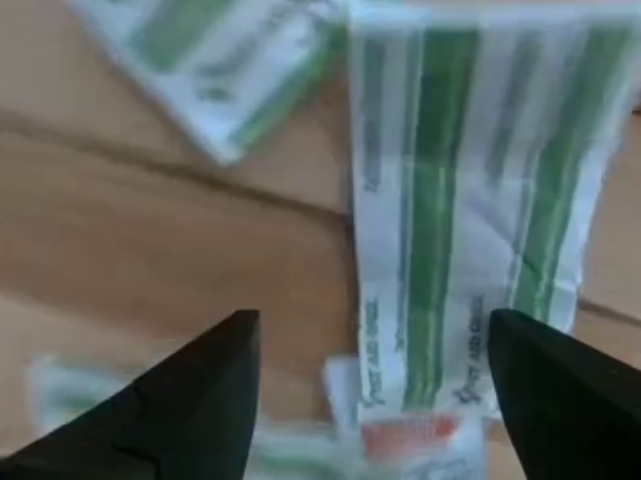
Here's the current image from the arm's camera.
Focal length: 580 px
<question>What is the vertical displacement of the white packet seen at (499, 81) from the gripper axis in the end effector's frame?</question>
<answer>46 millimeters up in the tool frame.</answer>
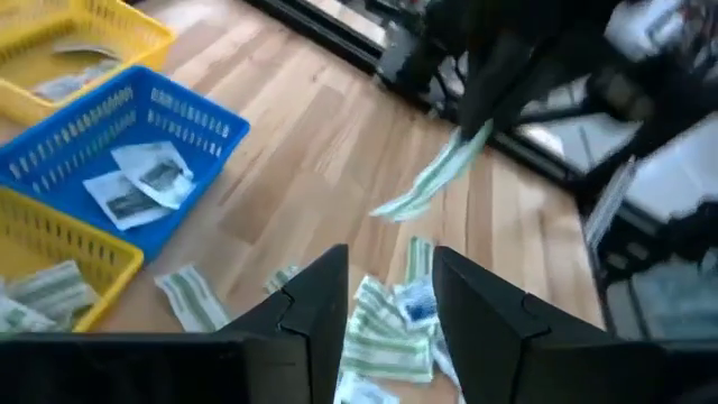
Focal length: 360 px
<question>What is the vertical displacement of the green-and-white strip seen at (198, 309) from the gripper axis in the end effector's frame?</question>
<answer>112 millimeters down in the tool frame.</answer>
